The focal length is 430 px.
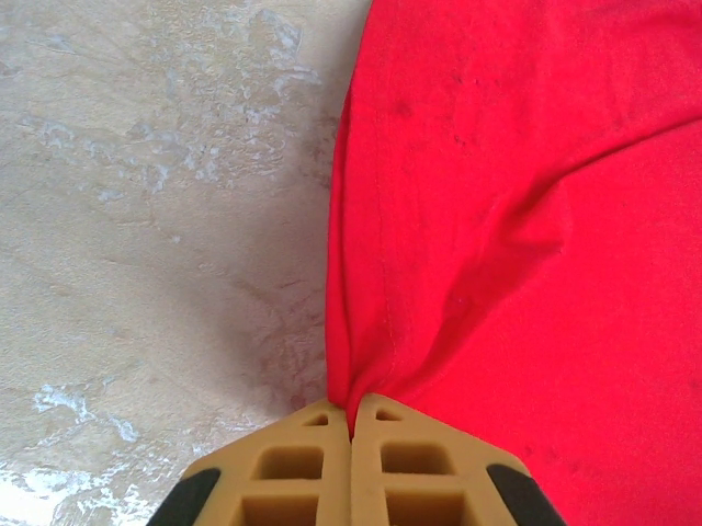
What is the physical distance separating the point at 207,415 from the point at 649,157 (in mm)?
301

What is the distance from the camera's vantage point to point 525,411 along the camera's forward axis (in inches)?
8.89

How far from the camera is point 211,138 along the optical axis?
0.614 ft

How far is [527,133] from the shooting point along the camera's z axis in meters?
0.24

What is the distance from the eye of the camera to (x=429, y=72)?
22.5 cm

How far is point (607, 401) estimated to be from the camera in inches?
9.65

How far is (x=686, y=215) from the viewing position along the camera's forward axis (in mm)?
278

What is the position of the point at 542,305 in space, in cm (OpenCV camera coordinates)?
(10.8, 2.5, 23.4)

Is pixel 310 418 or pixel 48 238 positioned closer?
pixel 310 418

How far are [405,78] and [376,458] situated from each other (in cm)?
19.9

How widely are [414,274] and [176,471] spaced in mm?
131

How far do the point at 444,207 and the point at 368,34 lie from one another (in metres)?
0.10

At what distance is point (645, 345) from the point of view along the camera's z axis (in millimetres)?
259

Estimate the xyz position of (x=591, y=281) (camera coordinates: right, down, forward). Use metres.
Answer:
(0.144, 0.012, 0.250)

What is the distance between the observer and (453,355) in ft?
0.68

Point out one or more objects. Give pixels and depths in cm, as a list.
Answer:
- red hem [527, 219]: 23.4 cm

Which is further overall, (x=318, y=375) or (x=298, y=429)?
(x=318, y=375)

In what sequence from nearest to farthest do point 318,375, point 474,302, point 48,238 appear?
1. point 48,238
2. point 318,375
3. point 474,302
